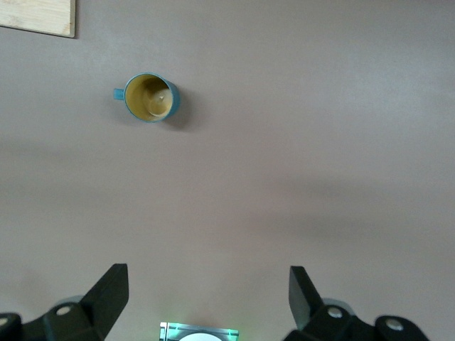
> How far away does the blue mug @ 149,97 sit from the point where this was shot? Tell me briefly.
0.547 meters or so.
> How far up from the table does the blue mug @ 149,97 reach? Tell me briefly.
Its top is 0.091 meters up.
